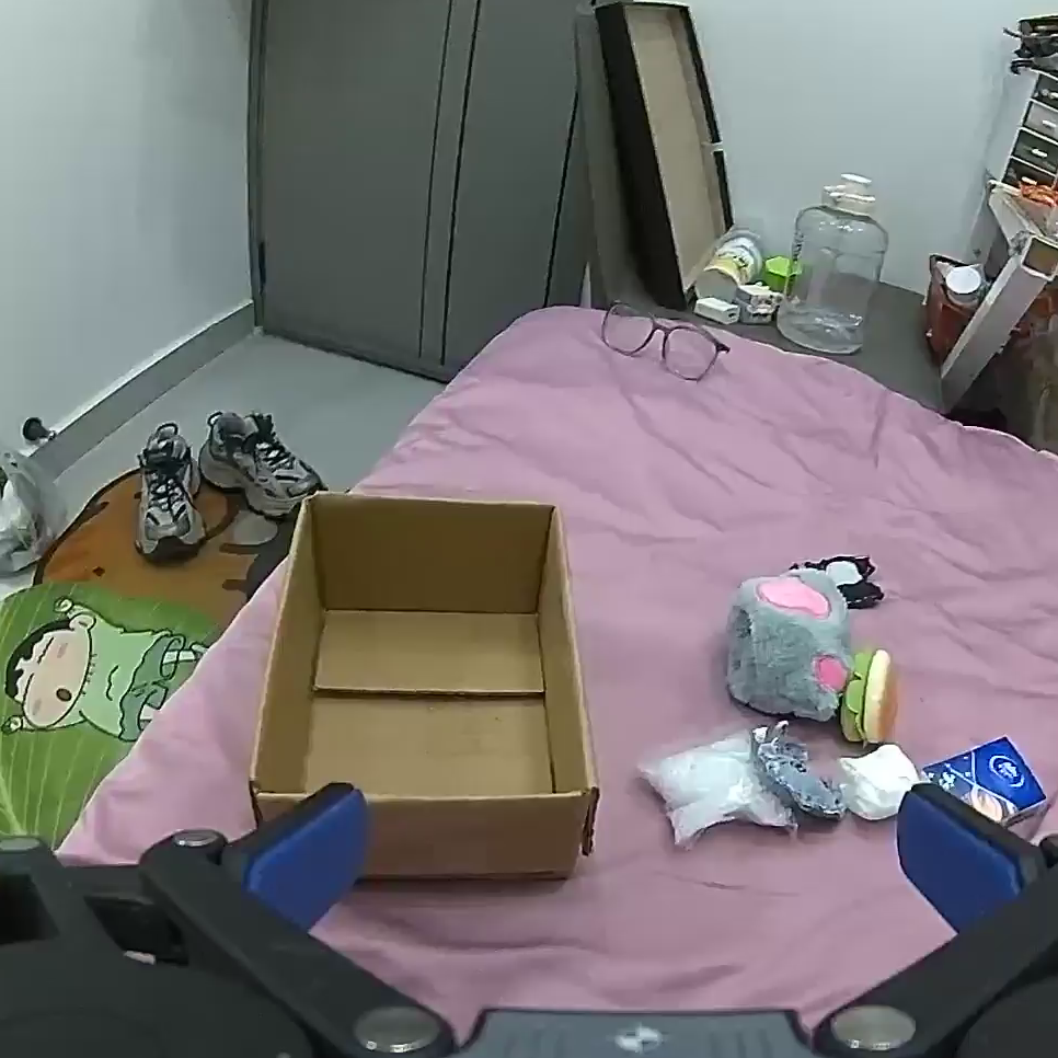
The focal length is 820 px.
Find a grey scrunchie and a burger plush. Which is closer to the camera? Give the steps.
Grey scrunchie: pixel (792, 781), depth ≈ 42.6 cm
Burger plush: pixel (872, 708), depth ≈ 46.9 cm
Depths: 42.6 < 46.9
Closer to the camera: grey scrunchie
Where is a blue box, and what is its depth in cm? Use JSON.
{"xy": [995, 781], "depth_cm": 45.0}
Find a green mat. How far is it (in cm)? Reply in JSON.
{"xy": [53, 698], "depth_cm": 89.0}
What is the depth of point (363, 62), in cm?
121.7
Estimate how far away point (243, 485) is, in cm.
120.8
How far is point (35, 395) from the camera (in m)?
1.115
